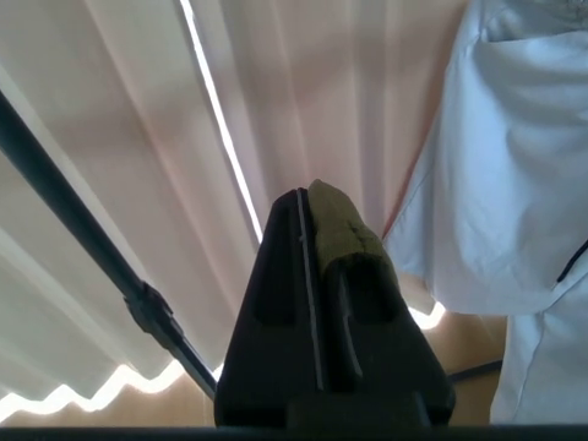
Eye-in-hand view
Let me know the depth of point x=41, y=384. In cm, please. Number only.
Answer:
103
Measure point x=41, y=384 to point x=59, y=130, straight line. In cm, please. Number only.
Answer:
84
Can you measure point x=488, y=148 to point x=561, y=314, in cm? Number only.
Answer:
21
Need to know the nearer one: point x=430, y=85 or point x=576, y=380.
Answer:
point x=576, y=380
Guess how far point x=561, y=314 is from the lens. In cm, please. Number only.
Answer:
47
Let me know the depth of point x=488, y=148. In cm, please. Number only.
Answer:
50
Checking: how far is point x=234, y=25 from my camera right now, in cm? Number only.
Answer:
48
